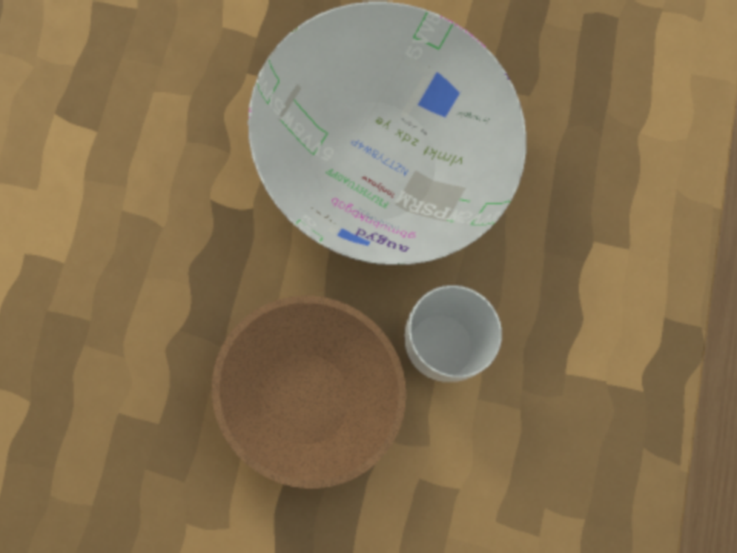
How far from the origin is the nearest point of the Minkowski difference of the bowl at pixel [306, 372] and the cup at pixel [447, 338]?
0.8 centimeters
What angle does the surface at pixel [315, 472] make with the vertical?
41 deg
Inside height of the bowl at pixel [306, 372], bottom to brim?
2.4 centimeters
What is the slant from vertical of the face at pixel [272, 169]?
39 deg
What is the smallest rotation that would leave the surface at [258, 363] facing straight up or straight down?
38 deg
